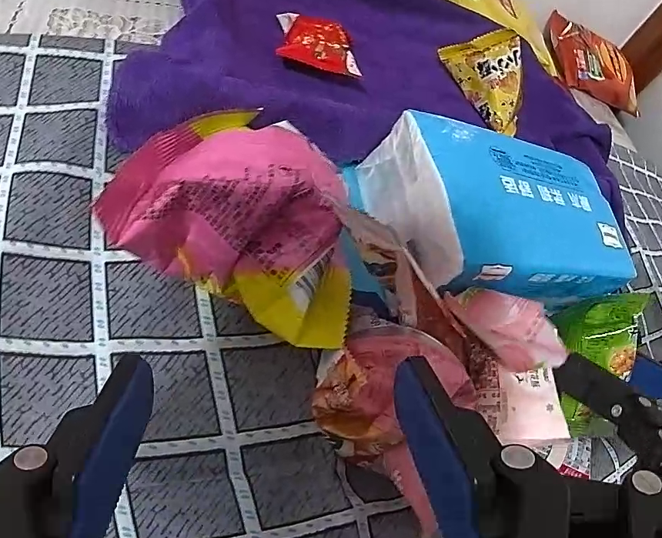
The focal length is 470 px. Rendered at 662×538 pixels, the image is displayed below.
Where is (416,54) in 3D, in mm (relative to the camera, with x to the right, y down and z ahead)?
(74, -175, 358)

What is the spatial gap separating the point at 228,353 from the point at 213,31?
16.2cm

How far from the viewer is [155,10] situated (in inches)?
10.44

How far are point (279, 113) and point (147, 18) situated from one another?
0.14 meters

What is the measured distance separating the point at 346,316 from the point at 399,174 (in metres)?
0.09

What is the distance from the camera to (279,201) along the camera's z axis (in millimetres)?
156

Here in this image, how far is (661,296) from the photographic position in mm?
360

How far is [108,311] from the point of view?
0.540ft

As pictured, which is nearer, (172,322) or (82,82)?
(172,322)

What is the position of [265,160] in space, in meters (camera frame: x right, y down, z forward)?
(-0.022, -0.037, 0.158)

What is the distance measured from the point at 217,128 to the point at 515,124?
11.17 inches

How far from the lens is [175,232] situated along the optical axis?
0.483 ft

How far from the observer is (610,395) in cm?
17.8

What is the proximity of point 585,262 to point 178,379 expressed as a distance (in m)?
0.20

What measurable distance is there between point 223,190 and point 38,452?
0.330 feet

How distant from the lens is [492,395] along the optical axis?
0.644 ft

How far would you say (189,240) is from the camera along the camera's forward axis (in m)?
0.15

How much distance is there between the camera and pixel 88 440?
74mm

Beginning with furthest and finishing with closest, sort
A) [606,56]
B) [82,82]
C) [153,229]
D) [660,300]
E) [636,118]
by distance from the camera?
[636,118]
[606,56]
[660,300]
[82,82]
[153,229]

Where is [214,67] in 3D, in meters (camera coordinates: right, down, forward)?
(-0.052, -0.093, 0.200)

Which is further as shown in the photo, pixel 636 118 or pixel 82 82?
pixel 636 118

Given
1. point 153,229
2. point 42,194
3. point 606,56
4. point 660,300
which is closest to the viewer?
point 153,229
